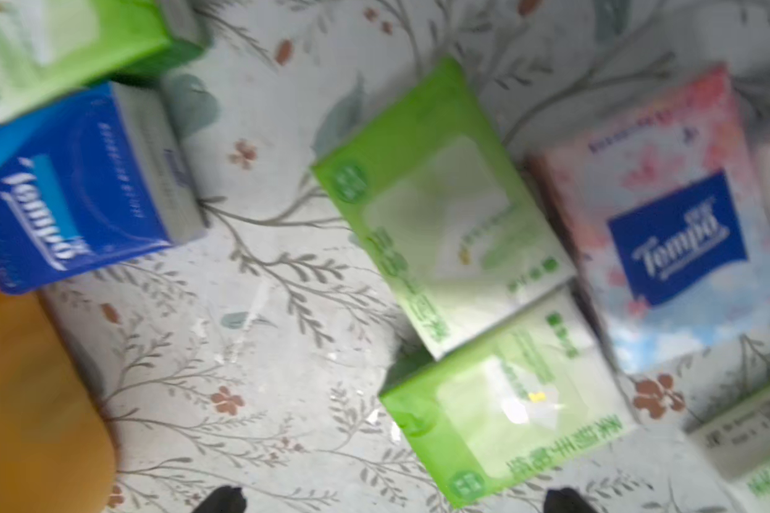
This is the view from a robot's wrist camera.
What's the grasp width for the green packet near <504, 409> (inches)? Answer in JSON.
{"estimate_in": 2.0}
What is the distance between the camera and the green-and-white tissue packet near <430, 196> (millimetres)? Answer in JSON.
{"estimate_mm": 130}
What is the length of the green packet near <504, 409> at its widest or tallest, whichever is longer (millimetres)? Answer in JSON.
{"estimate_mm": 73}
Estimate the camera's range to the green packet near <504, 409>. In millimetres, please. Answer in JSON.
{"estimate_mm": 144}
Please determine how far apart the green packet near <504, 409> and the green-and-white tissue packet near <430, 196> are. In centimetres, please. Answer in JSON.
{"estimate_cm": 7.3}
